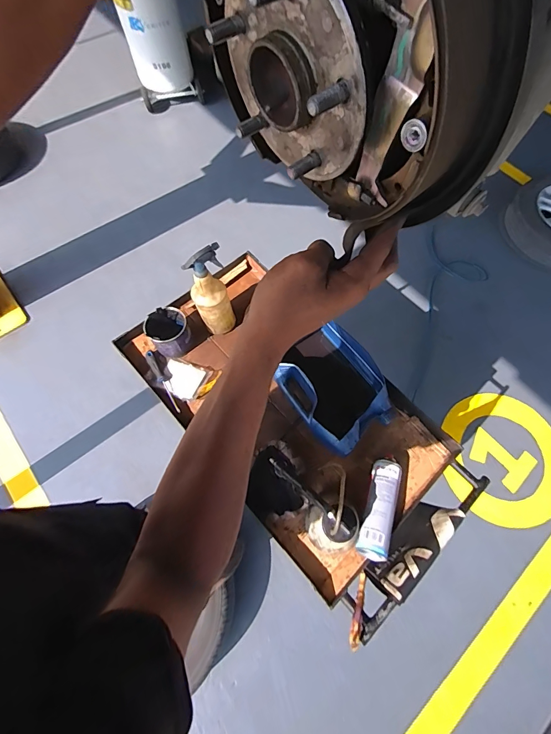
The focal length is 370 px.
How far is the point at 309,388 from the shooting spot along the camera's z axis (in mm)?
850

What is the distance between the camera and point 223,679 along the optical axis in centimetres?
146.5

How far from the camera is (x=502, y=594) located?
4.786ft

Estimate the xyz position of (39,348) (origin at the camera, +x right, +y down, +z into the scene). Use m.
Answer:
(-1.172, -0.109, 2.001)

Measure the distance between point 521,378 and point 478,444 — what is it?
417 millimetres

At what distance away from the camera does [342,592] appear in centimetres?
77.7

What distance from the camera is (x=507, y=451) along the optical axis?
1.623m

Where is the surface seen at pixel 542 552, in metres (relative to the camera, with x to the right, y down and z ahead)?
(1.167, 0.798, 1.529)

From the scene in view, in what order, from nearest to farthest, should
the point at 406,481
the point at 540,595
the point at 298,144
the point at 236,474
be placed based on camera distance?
the point at 298,144 < the point at 236,474 < the point at 406,481 < the point at 540,595

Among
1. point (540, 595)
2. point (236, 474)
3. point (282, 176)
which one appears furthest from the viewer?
point (282, 176)

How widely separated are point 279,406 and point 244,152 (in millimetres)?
2026

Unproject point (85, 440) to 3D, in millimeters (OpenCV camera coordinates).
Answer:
(-819, 311, 1752)

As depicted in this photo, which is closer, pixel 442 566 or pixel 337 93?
pixel 337 93

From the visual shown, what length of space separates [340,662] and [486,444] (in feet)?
3.569

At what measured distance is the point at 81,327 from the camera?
2.032 metres

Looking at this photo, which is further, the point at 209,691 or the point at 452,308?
the point at 452,308

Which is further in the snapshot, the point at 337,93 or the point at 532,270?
the point at 532,270

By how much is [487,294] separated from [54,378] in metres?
2.311

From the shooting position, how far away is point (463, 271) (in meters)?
1.933

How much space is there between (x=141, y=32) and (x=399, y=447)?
2.689 metres

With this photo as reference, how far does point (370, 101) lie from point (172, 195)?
230.2 centimetres

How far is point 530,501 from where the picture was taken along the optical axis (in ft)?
5.062

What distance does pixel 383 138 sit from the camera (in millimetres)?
261
